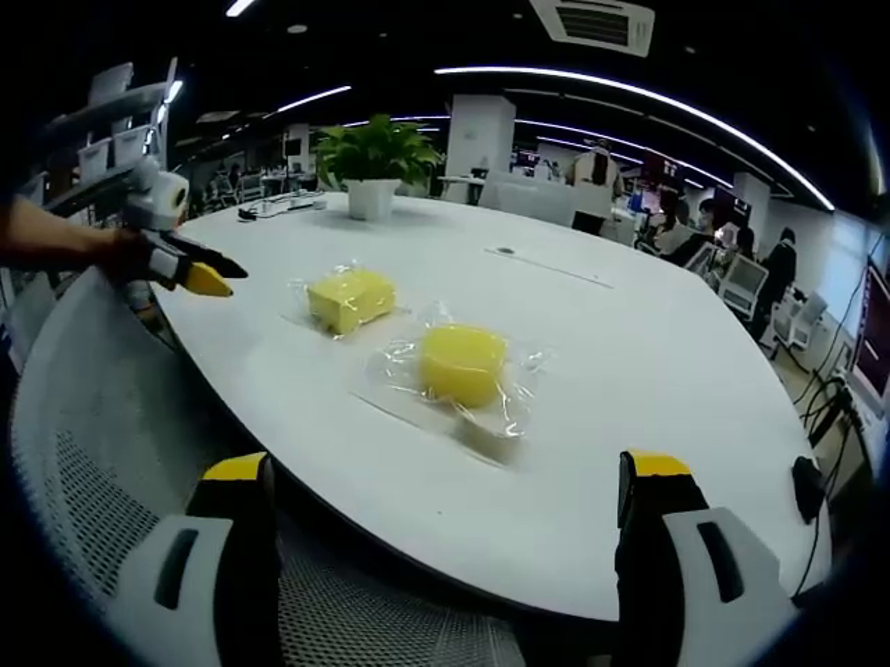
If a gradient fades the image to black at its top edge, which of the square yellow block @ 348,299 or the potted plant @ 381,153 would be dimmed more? the potted plant
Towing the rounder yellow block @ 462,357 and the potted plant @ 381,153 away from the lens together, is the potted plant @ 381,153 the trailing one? no
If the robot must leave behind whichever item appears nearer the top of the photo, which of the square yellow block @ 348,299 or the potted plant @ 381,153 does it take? the square yellow block
